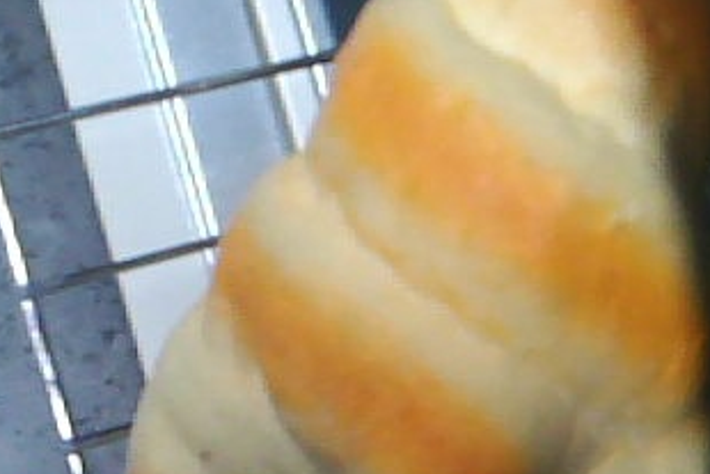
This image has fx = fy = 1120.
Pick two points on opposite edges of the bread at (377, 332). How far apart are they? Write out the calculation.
Actual span ≈ 5.6 cm
Endpoints: (184, 321), (705, 351)
Apparent span = √((705 - 184)² + (351 - 321)²) = 522 px
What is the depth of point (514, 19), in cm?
10.7
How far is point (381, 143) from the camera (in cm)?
10.7
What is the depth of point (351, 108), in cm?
10.9
